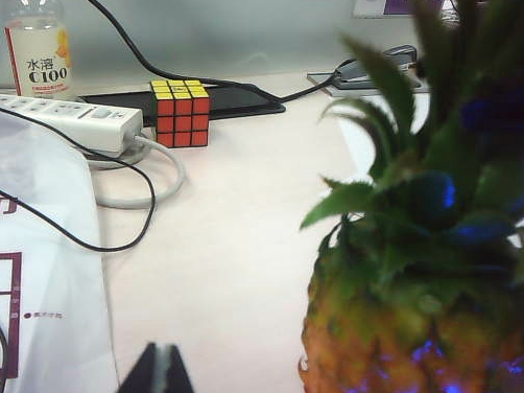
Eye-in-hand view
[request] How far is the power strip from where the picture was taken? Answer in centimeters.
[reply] 45.4
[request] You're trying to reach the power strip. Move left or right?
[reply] left
